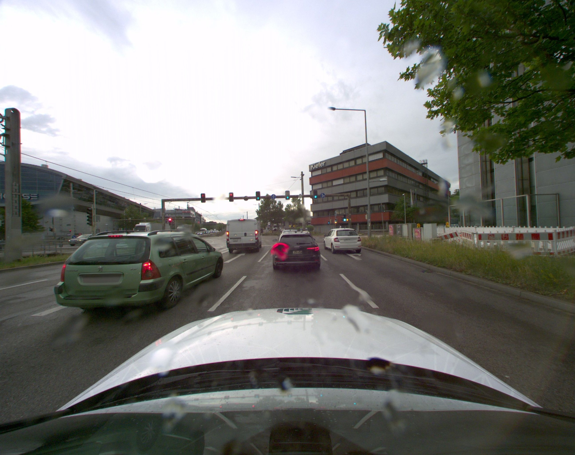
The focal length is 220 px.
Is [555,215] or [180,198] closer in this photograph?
[555,215]

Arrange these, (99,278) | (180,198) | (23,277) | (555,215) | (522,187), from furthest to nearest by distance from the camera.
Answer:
(180,198) > (522,187) > (555,215) > (23,277) > (99,278)

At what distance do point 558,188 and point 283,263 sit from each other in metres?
21.2

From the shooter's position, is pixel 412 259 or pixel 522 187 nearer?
pixel 412 259

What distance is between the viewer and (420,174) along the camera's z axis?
65155mm

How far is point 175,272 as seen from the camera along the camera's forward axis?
13.7ft

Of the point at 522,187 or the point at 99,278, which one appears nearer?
the point at 99,278

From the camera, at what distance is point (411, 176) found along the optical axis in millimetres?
59538

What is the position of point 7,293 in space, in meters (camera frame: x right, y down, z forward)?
(-7.21, 1.69, 5.46)

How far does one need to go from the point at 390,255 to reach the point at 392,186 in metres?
45.1

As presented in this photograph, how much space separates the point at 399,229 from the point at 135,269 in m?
16.6

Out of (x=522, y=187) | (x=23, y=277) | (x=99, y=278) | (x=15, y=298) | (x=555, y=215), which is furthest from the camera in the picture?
(x=522, y=187)

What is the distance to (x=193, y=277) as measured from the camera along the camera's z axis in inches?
200

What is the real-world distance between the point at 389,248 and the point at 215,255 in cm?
920

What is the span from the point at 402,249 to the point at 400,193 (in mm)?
51006

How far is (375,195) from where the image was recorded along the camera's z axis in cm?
5010

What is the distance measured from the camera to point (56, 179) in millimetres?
50730

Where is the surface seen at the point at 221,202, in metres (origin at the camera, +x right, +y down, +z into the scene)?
(-8.23, -2.75, 25.24)

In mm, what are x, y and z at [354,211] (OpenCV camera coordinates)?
(16005, -3708, 54634)

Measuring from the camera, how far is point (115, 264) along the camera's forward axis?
3.56 m

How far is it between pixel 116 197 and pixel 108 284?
322ft

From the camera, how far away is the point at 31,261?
10.3m

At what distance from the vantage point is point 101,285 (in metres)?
3.53
